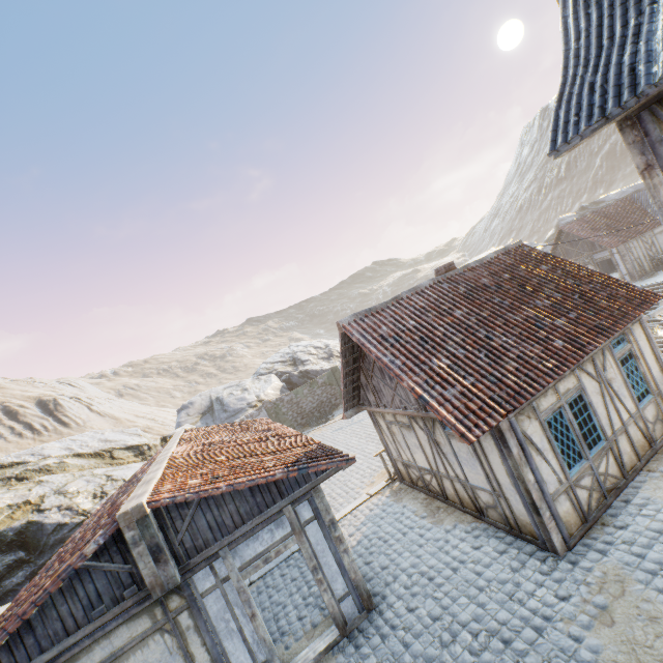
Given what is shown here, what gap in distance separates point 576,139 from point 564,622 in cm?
773

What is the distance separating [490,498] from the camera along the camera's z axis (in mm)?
7719

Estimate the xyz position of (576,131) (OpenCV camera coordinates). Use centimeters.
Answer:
(378, -309, 511)

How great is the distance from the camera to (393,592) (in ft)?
24.4

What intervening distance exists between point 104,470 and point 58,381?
7545 cm

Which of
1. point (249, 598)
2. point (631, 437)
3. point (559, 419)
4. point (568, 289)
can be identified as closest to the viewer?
point (249, 598)

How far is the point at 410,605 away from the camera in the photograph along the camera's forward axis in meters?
6.93

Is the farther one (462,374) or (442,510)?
(442,510)

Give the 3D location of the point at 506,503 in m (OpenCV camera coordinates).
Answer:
(3.82, 3.77, 7.25)

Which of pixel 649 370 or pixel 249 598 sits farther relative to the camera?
pixel 649 370

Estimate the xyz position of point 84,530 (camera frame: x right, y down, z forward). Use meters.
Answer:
(-6.95, 5.61, 9.33)

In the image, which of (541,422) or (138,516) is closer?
(138,516)

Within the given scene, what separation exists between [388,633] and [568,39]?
38.4ft

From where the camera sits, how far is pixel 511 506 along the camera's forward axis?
7188mm

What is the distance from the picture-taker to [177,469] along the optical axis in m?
8.34

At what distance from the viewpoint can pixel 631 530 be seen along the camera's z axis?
6367 mm

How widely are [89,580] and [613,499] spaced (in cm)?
1034

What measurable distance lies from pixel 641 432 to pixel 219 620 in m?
10.1

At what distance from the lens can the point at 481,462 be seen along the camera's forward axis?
24.5 ft

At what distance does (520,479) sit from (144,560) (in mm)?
7105

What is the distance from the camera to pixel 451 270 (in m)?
11.0

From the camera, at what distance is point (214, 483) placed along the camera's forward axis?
673 centimetres

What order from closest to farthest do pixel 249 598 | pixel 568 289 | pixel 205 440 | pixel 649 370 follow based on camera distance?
pixel 249 598, pixel 649 370, pixel 568 289, pixel 205 440
